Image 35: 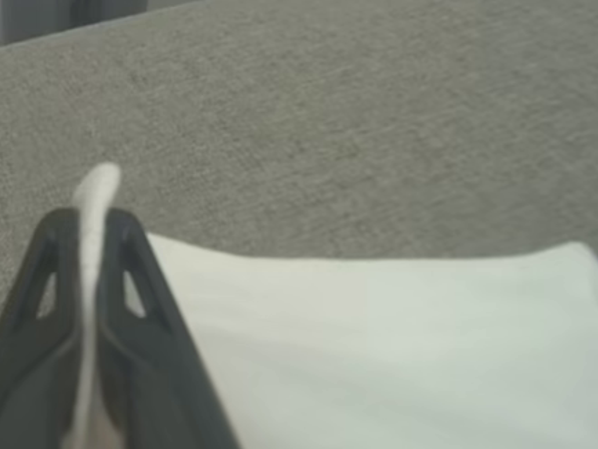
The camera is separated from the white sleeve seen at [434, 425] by 14.7 cm.
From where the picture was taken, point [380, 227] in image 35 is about 17.2 cm away.
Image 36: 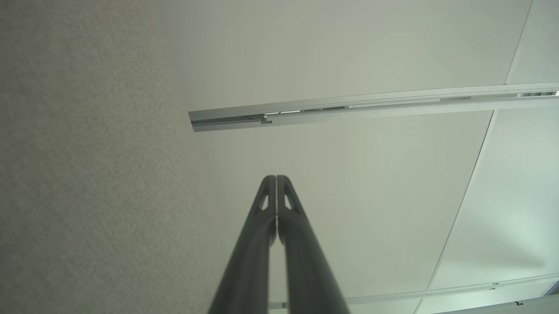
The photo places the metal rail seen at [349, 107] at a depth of 69.1 cm.
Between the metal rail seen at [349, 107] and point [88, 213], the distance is 68.8 cm.
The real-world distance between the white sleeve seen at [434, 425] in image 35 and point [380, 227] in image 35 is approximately 4.7 cm.
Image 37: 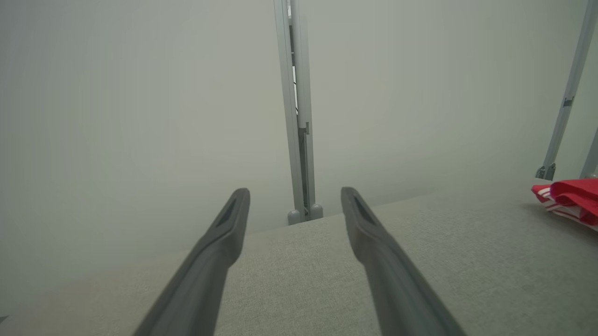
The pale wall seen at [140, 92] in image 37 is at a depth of 51.9 cm.
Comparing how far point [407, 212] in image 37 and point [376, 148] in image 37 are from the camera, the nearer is point [407, 212] in image 37.
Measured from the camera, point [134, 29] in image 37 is 47.6 cm away.
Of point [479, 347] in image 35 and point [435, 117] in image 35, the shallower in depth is point [479, 347] in image 35.
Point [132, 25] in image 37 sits 47.3 cm from the camera.
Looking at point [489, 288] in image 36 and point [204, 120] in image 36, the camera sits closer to point [204, 120] in image 36.
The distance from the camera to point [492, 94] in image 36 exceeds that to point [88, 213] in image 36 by 50.3 cm.
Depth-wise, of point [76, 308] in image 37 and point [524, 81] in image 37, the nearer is point [76, 308] in image 37.
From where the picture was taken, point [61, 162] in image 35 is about 15.6 cm away.
